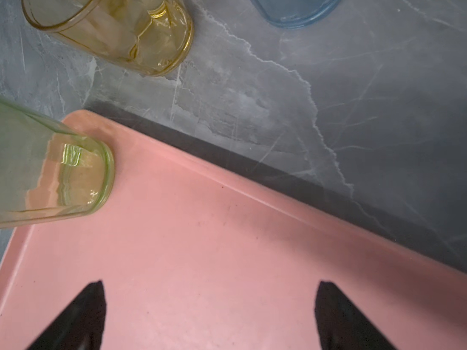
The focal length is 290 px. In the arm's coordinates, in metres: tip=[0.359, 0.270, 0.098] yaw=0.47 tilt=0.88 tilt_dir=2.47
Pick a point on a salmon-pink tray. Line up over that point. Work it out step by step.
Salmon-pink tray: at (209, 256)
Where the gripper would land: (268, 268)
Gap right in the picture ≈ -0.037 m
Gap up in the picture ≈ 0.005 m
Picture right, in the arm's axes = (cos(yaw), sin(yaw)) = (cos(0.47), sin(0.47)) = (0.892, 0.453)
Picture up, in the arm's axes = (-sin(yaw), cos(yaw)) = (-0.453, 0.892)
Move = gap right · picture right + gap up · picture up = -0.037 · (0.892, 0.453) + 0.005 · (-0.453, 0.892) = (-0.035, -0.012) m
New position = tip + move = (0.359, 0.270) + (-0.035, -0.012) = (0.324, 0.258) m
Length of the move = √((-0.035)² + (-0.012)²) = 0.037 m
Lined up before the move (within 0.02 m)? 0.037 ≥ 0.02, so no
